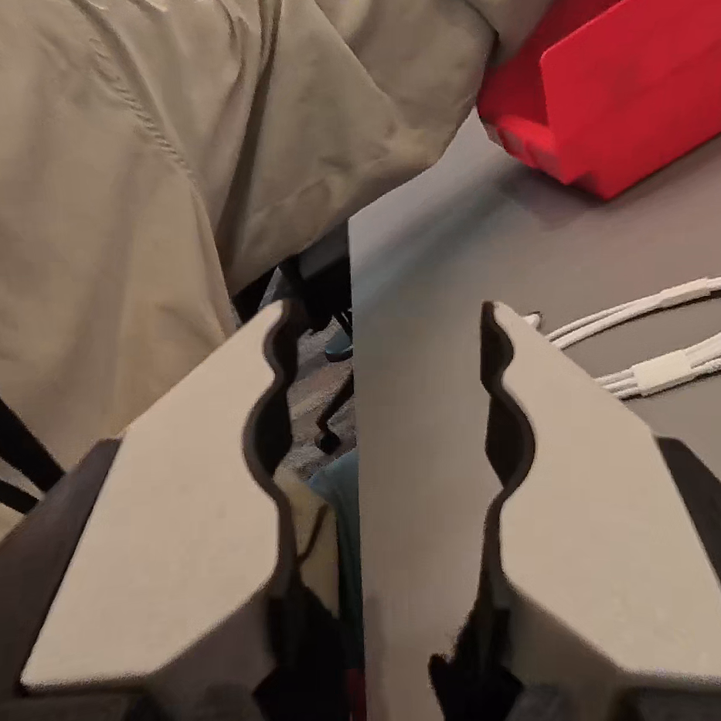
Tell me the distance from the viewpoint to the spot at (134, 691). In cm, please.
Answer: 6.3 centimetres
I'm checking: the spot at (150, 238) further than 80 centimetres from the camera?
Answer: nope
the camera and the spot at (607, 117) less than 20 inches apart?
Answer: yep
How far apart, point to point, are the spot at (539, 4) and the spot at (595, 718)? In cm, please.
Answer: 47.5 centimetres
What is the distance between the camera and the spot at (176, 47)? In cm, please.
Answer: 38.8 centimetres
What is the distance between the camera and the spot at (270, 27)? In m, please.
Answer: 0.411 metres
